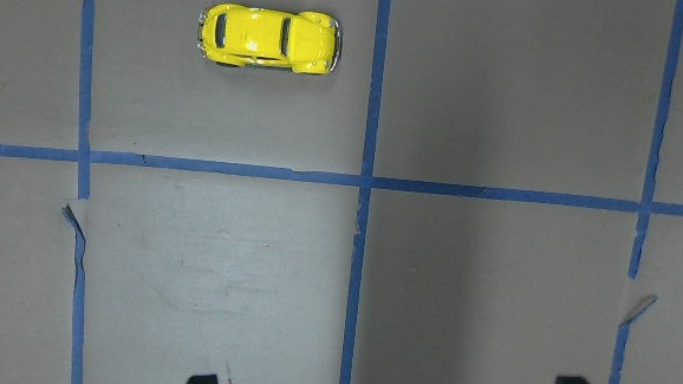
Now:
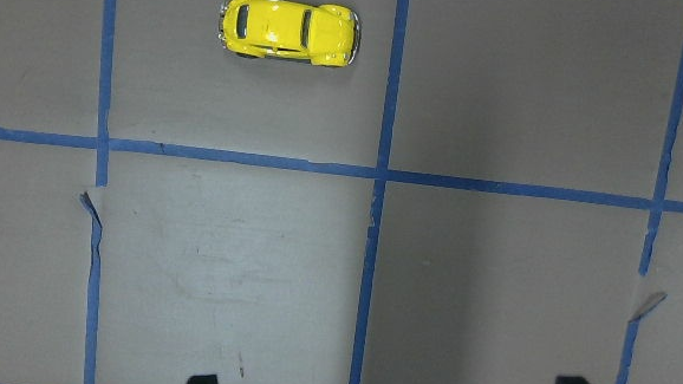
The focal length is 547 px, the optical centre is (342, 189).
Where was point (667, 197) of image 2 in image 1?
[655, 199]
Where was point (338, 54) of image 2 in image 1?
[319, 62]
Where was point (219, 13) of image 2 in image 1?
[198, 22]
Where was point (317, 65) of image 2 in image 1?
[298, 73]
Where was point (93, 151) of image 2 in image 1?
[75, 164]
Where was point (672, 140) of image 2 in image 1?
[660, 141]
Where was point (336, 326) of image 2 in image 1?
[324, 336]
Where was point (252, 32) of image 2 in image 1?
[231, 41]
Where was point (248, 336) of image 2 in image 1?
[235, 347]
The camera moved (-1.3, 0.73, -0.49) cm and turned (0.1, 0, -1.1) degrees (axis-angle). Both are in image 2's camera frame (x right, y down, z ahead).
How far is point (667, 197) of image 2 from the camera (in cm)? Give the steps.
In image 1: (655, 199)
Lens distortion: small
With the camera's turn undone = (655, 199) rotated by (-0.1, 0, 1.1) degrees = (655, 206)
Disparity in x = 655 − 667 = -12 px
Pixels from centre = 655 − 342 = 313 px
Depth = (focal length × move right − pixels from centre × move ahead) / disparity = (547 × (-1.3) − 313 × (-0.49)) / (-12) = (-711.1 − (-153.37)) / (-12) = -557.73 / (-12) = 46.5 cm
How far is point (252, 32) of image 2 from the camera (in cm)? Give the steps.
In image 1: (231, 41)
Lens distortion: small
With the camera's turn undone = (231, 41) rotated by (-0.1, 0, 1.1) degrees = (234, 40)
Disparity in x = 234 − 252 = -18 px
Pixels from centre = 234 − 342 = -108 px
Depth = (focal length × move right − pixels from centre × move ahead) / disparity = (547 × (-1.3) − (-108) × (-0.49)) / (-18) = (-711.1 − 52.92) / (-18) = -764.02 / (-18) = 42.4 cm
